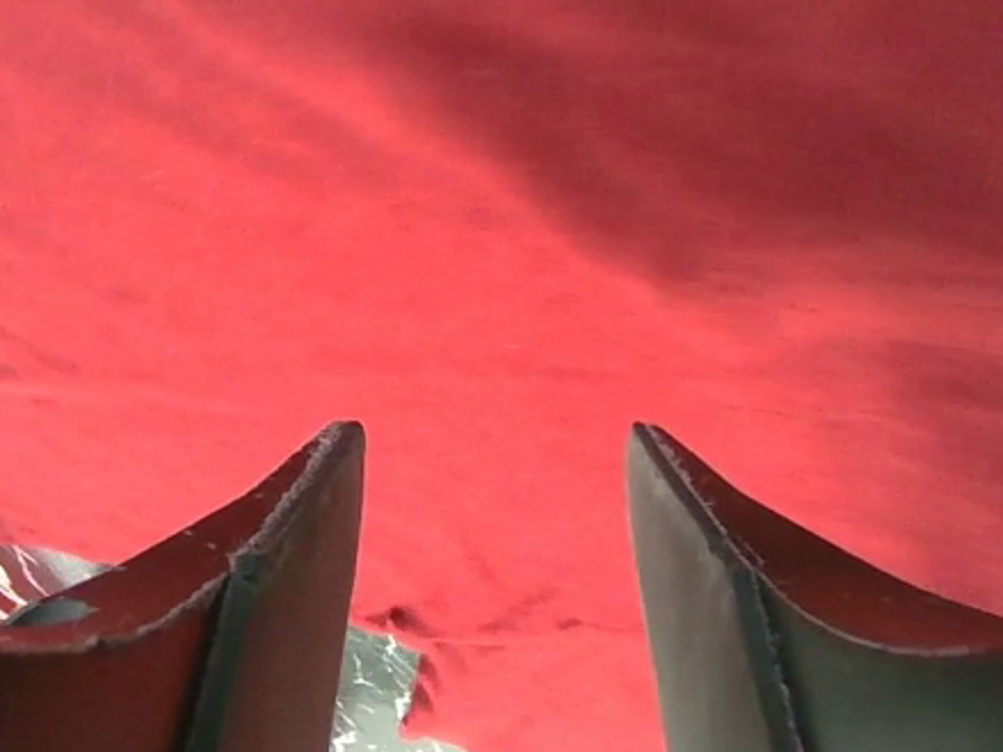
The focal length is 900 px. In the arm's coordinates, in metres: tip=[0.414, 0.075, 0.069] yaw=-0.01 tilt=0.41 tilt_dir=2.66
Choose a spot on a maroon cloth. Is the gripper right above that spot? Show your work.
Maroon cloth: at (519, 110)
Where the gripper would land: (594, 250)
Gap right in the image ≈ -0.016 m
Gap up in the image ≈ 0.031 m
Image right, in the arm's axes = (cos(yaw), sin(yaw)) = (cos(-0.01), sin(-0.01)) = (1.000, -0.010)
Image up, in the arm's axes = (-sin(yaw), cos(yaw)) = (0.010, 1.000)
Move = gap right × image right + gap up × image up = -0.016 × (1.000, -0.010) + 0.031 × (0.010, 1.000) = (-0.016, 0.031) m
New position = tip + move = (0.414, 0.075) + (-0.016, 0.031) = (0.398, 0.106) m
Distance to move = √((-0.016)² + 0.031²) = 0.035 m
Lined up (within 0.02 m)? 0.035 ≥ 0.02, so no
